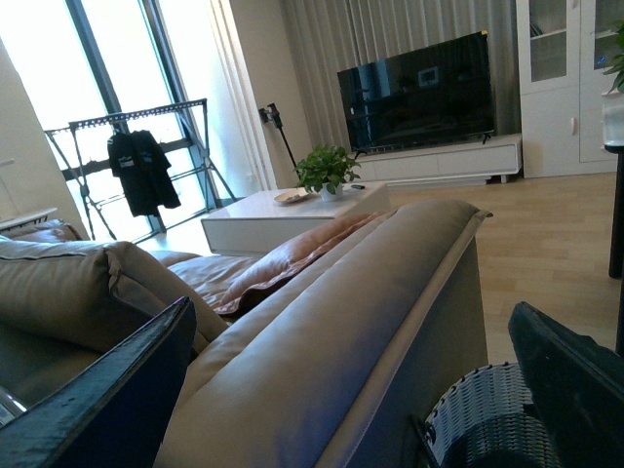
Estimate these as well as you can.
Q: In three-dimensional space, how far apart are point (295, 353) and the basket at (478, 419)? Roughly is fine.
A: about 0.61 m
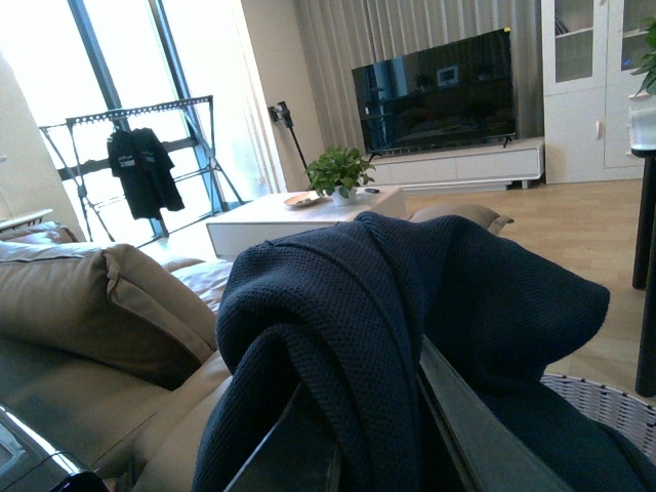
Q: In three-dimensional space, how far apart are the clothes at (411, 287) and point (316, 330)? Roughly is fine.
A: about 0.02 m
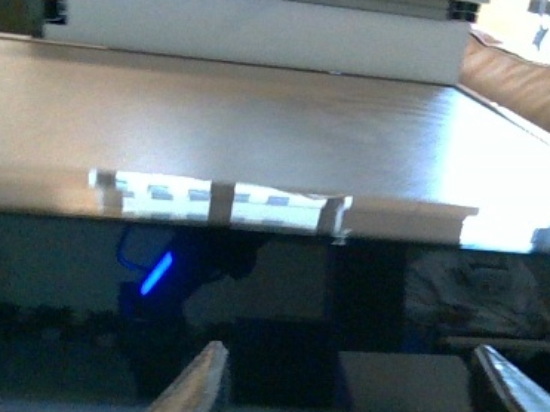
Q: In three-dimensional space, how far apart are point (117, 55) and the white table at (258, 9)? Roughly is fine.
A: about 0.16 m
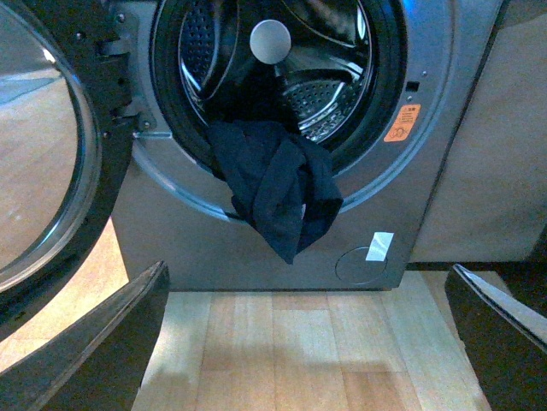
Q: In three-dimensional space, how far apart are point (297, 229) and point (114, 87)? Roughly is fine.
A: about 0.34 m
